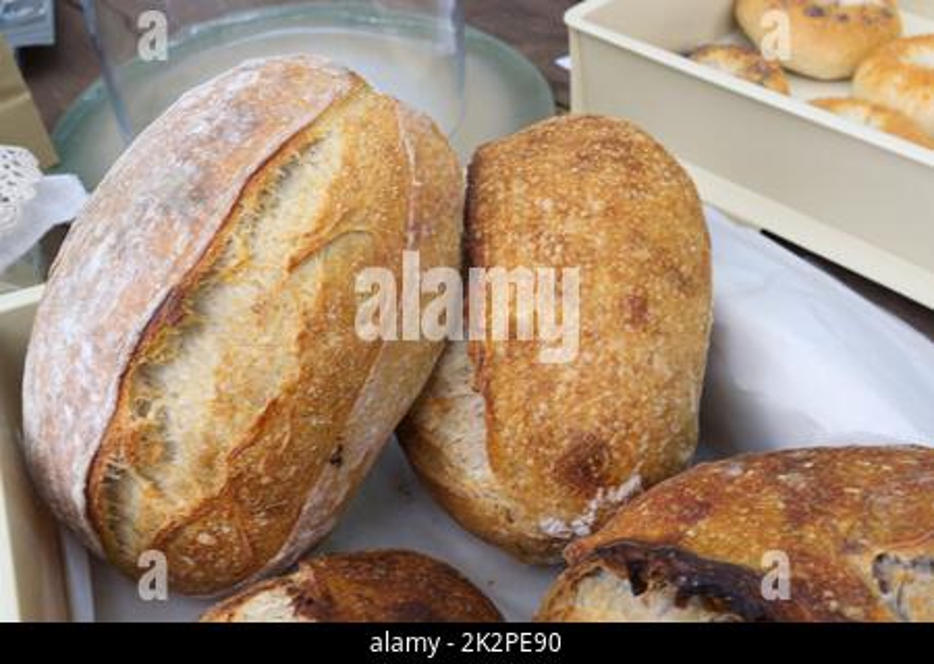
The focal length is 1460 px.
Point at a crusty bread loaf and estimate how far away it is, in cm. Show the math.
Location: (235, 322)
Endpoints: (123, 567), (351, 73)
Apparent size = sqrt((351 - 123)^2 + (567 - 73)^2) = 544 px
Actual size: about 24.0 cm
Depth = focal length * actual size / apparent size = 1460 * 24.0 / 544 = 64.4 cm
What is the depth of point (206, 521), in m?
0.65
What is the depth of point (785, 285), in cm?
77.1
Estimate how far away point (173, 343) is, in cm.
63.2
